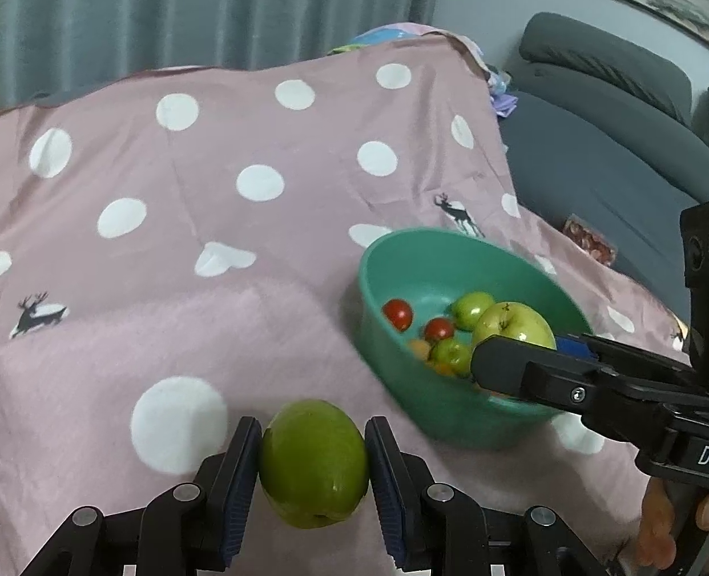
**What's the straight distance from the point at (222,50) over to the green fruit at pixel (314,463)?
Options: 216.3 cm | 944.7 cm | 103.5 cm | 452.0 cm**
103.5 cm

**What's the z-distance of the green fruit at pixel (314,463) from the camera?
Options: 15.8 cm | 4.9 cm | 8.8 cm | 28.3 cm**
8.8 cm

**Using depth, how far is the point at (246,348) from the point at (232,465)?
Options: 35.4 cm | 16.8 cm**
16.8 cm

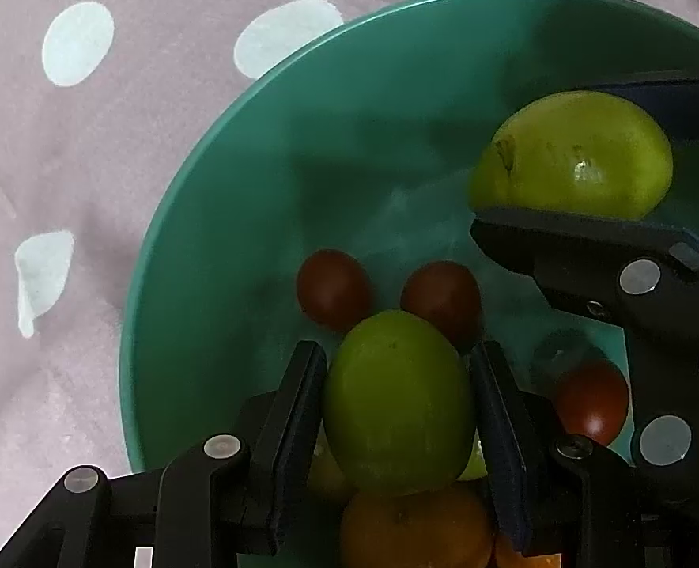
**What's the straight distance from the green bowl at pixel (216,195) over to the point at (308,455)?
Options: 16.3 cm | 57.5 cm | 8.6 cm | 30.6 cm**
8.6 cm

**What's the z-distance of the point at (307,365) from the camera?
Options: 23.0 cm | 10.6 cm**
10.6 cm

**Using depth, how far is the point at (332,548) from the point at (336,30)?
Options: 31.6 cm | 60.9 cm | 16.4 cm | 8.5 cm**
16.4 cm

